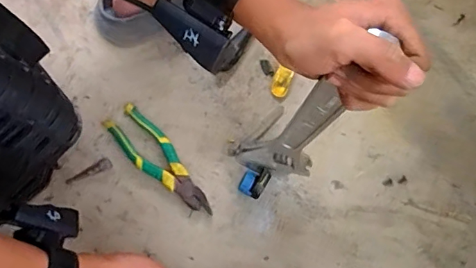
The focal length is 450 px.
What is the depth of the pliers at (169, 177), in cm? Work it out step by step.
Edges: (124, 111), (212, 215)
True span parallel to the image plane ≈ 19.2 cm
Span in the image = sqrt((212 - 124)^2 + (215 - 111)^2) = 136 px
Depth = focal length * true span / span in the image = 450 * 19.2 / 136 = 63.5 cm
